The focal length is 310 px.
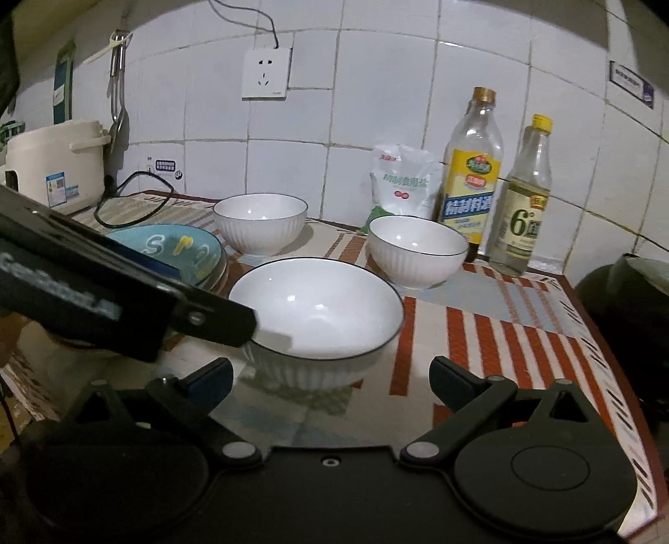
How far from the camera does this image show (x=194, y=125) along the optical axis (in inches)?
20.10

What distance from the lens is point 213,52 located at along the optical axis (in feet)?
1.39

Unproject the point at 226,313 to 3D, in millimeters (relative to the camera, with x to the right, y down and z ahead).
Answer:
(-37, 8, 107)

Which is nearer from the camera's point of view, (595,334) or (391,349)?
(391,349)

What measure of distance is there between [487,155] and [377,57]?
0.23m

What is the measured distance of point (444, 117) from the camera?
15.85 inches

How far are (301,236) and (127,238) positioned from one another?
24.3 cm

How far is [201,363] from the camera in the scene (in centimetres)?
22.3

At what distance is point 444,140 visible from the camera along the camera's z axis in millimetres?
421

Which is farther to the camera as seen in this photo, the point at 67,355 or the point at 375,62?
the point at 375,62

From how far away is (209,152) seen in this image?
20.95 inches

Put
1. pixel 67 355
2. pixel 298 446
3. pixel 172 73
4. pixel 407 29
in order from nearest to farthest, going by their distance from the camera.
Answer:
pixel 298 446 < pixel 67 355 < pixel 407 29 < pixel 172 73

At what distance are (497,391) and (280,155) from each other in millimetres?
517

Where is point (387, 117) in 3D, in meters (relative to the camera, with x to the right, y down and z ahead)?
(0.090, -0.269, 0.428)

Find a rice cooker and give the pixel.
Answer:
(54, 163)

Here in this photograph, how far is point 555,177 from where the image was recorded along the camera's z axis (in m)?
0.39

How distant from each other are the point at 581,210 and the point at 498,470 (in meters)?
0.56

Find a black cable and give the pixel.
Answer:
(134,196)

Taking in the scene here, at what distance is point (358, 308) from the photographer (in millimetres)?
248
